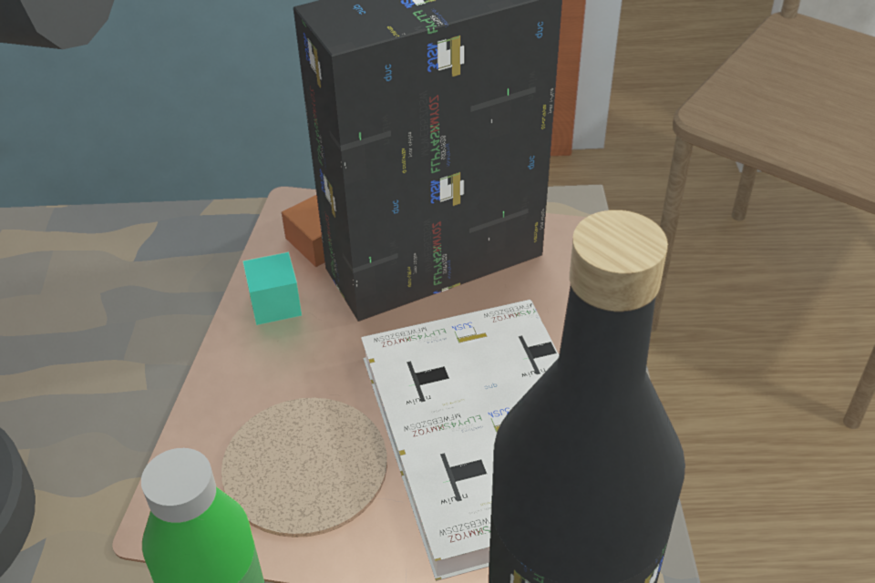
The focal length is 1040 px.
The point at <466, 123> has a depth from the camera of 65.0 centimetres.
Seen from the camera, the box @ <427, 139> lies at a depth of 64.4 centimetres.
In camera coordinates, the bottle @ <194, 525> has a depth of 45.4 centimetres.
